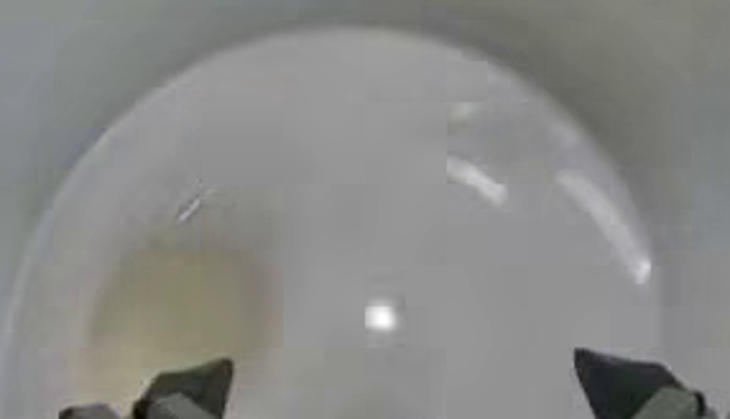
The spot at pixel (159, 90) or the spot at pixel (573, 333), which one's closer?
the spot at pixel (159, 90)
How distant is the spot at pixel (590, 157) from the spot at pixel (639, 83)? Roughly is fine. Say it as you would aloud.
fifty-eight millimetres
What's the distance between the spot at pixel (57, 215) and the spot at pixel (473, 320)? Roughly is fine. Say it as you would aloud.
two hundred two millimetres
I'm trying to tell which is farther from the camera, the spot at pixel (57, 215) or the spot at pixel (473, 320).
the spot at pixel (473, 320)
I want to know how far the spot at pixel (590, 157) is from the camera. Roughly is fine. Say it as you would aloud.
four hundred nine millimetres
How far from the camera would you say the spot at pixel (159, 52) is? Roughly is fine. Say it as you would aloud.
three hundred eighty-four millimetres
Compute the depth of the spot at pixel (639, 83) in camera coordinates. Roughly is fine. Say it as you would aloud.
four hundred thirty-six millimetres
